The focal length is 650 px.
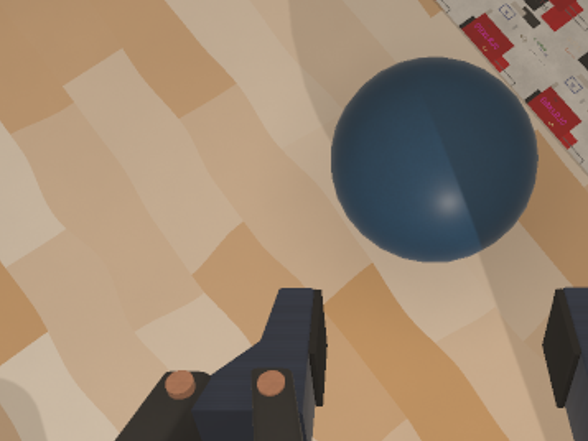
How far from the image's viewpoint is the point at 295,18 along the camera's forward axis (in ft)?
0.846

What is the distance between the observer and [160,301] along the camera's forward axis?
240mm

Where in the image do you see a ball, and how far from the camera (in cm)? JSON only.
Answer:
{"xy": [434, 160], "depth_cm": 17.6}

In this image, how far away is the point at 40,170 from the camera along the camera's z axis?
0.252 metres

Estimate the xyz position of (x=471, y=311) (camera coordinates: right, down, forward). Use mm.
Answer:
(64, 33, 231)

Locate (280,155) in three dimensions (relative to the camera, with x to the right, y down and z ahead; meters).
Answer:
(-0.005, -0.025, 0.247)

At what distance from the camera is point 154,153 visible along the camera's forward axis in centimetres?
25.1

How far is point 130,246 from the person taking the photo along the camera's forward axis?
0.245 metres

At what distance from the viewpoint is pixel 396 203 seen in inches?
7.23

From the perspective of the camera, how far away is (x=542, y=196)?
23.8 centimetres

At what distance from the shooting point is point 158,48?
0.259 metres

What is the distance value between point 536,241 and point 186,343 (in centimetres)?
13.2
